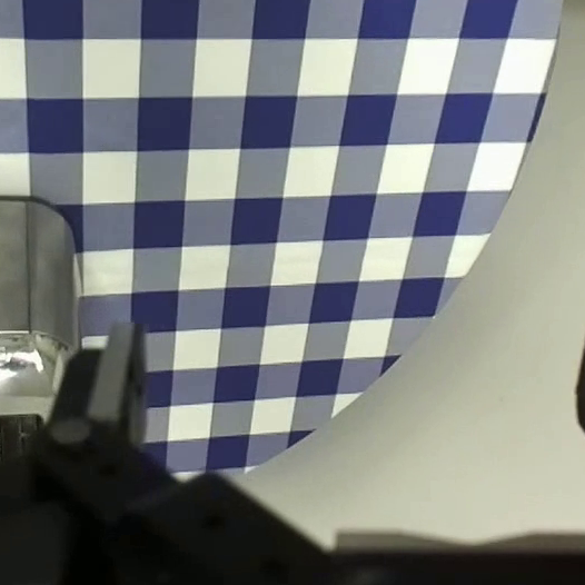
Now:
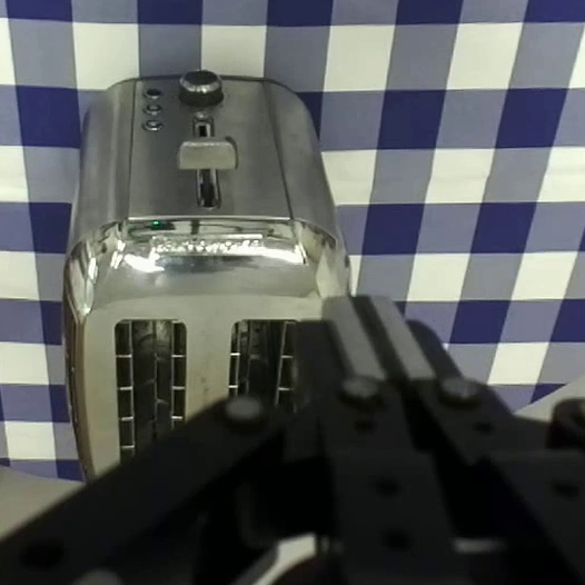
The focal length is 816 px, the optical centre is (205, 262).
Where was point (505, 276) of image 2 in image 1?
[252, 345]
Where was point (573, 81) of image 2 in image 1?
[286, 192]
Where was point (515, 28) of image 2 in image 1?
[234, 153]
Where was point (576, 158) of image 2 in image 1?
[297, 250]
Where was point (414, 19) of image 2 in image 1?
[152, 147]
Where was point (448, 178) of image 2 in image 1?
[195, 269]
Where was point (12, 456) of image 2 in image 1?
out of view
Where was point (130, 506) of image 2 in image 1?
on the gripper
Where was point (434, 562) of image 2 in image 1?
on the gripper
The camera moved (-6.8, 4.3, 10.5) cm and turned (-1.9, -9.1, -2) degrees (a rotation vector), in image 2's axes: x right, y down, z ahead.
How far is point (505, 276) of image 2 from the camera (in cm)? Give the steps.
Same point in image 1: (252, 345)
Lens distortion: small
With the camera's turn undone = (252, 345) rotated by (1.9, 9.1, 2) degrees = (381, 323)
Parallax in x = 381 − 505 = -124 px
Pixels from centre = 381 − 205 = 176 px
Depth = (focal length × move right − pixels from centre × move ahead) ÷ parallax = (816 × (-6.8) − 176 × 10.5) ÷ (-124) = (-5548.8 − 1848) ÷ (-124) = -7396.8 ÷ (-124) = 59.7 cm
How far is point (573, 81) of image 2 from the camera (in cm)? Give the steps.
Same point in image 1: (286, 192)
Lens distortion: small
With the camera's turn undone = (286, 192) rotated by (1.9, 9.1, 2) degrees = (424, 167)
Parallax in x = 424 − 573 = -149 px
Pixels from centre = 424 − 205 = 219 px
Depth = (focal length × move right − pixels from centre × move ahead) ÷ parallax = (816 × (-6.8) − 219 × 10.5) ÷ (-149) = (-5548.8 − 2299.5) ÷ (-149) = -7848.3 ÷ (-149) = 52.7 cm
